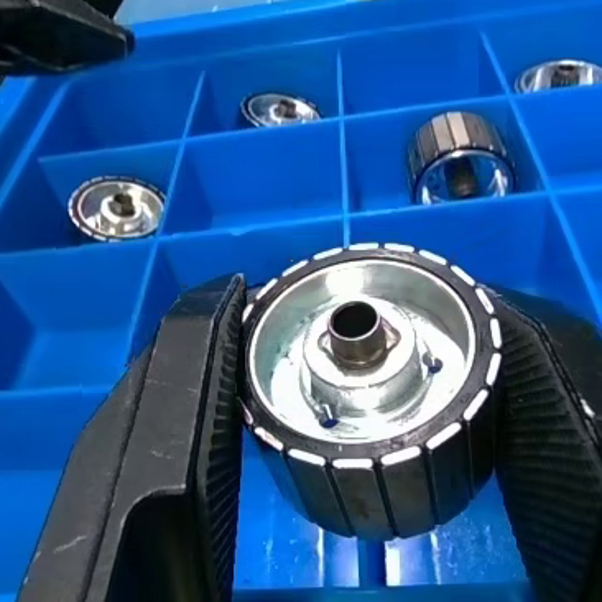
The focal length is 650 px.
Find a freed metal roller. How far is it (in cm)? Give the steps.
Pixel: (459, 160)
Edges: (409, 161), (505, 150)
Span in the image = √((505 − 409)² + (161 − 150)²) = 97 px
True span ≈ 2.7 cm
Depth = focal length × true span / span in the image = 650 × 2.7 / 97 = 18.1 cm
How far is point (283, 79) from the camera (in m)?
0.24
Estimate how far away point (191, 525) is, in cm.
6.1
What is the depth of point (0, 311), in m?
0.18
